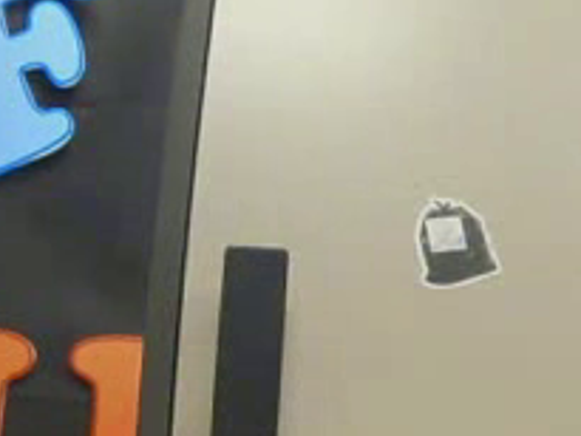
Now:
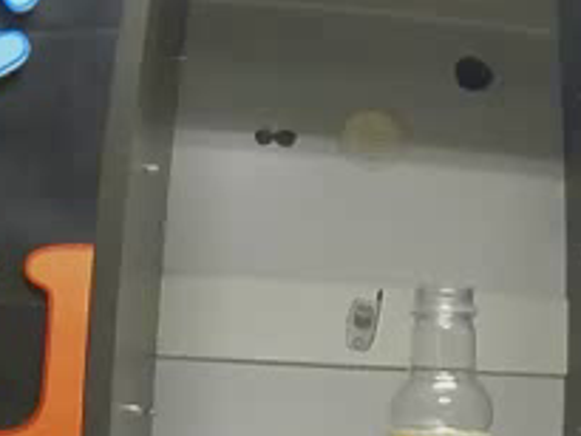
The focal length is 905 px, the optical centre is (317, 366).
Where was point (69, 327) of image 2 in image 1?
[116, 420]
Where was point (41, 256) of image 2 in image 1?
[87, 346]
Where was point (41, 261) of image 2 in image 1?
[87, 352]
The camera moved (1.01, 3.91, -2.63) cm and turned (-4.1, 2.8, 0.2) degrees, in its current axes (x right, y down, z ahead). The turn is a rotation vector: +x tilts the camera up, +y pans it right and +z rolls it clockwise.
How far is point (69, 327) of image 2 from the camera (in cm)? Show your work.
In image 1: (116, 420)
Lens distortion: too large to triangulate
Depth ≈ 90.7 cm
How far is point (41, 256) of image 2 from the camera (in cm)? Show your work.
In image 1: (87, 346)
Lens distortion: too large to triangulate
Depth ≈ 91.0 cm
